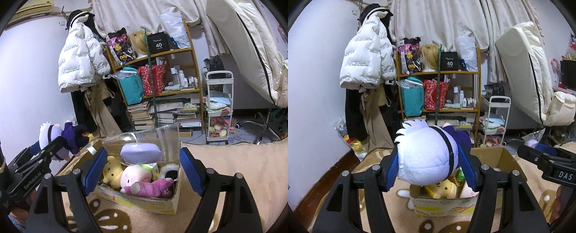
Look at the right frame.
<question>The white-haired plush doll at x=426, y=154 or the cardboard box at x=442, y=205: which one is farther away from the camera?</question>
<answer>cardboard box</answer>
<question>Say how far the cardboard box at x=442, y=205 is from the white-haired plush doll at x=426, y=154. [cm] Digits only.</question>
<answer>14.5</answer>
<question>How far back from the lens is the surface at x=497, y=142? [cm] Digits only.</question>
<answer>107.8</answer>
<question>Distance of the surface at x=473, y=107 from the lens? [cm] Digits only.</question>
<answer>94.1</answer>
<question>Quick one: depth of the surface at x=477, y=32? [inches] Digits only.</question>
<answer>30.3</answer>
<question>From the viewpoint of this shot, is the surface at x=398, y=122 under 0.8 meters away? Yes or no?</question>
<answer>No.</answer>
